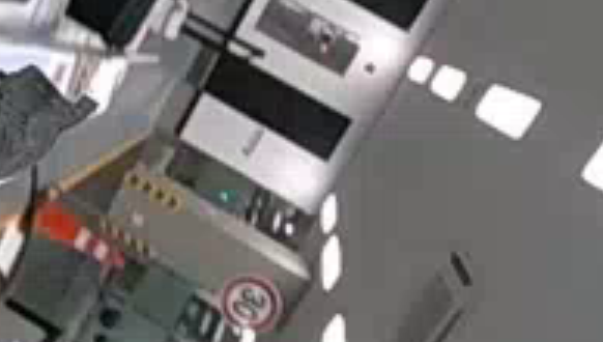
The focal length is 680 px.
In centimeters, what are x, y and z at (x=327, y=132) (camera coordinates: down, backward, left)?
(-53.6, -946.2, -31.2)

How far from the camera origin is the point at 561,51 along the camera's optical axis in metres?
4.93

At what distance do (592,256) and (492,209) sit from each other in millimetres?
1261

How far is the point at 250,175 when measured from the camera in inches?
372.98

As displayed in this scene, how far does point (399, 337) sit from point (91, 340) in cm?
626.6

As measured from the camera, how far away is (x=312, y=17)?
9.19m

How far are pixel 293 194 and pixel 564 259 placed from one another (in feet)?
20.53

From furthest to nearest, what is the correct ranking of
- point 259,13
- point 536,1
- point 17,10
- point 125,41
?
point 259,13, point 536,1, point 125,41, point 17,10

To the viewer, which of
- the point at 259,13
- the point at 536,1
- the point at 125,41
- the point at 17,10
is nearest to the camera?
the point at 17,10

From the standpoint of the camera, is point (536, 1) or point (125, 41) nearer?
point (125, 41)

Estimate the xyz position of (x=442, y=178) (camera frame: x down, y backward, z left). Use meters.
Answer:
(0.059, -5.703, -1.083)

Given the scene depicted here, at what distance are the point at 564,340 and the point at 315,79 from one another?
6.59 m

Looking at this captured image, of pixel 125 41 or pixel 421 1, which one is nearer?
pixel 125 41

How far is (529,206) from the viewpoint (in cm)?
407.1

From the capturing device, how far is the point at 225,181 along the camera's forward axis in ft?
31.02

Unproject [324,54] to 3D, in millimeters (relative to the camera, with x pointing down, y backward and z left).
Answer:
(-1574, -9279, -269)

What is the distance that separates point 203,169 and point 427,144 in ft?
12.16

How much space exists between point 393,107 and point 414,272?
165.80 inches

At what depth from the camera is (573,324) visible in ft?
10.20

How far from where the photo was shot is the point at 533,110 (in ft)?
15.71

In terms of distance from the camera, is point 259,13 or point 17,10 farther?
point 259,13

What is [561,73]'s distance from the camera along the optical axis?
15.524 ft

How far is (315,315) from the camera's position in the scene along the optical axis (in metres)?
6.99
